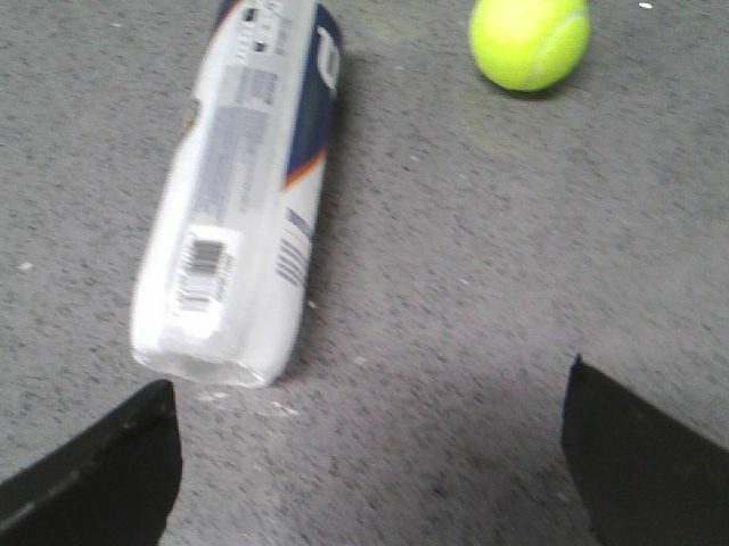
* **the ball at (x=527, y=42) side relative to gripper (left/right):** Right.
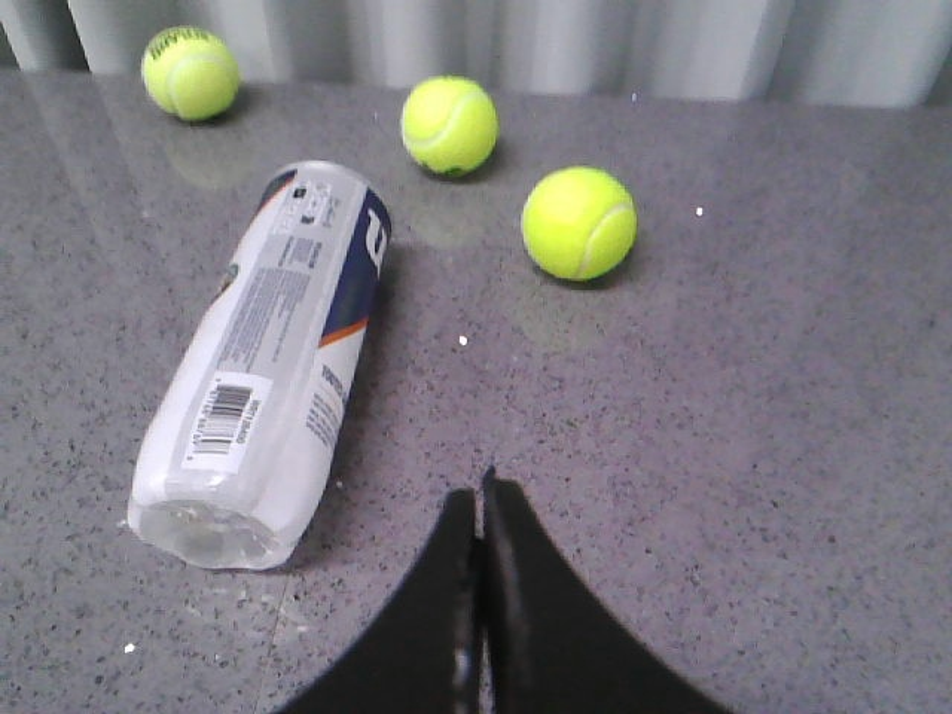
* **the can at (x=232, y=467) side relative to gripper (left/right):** Left.
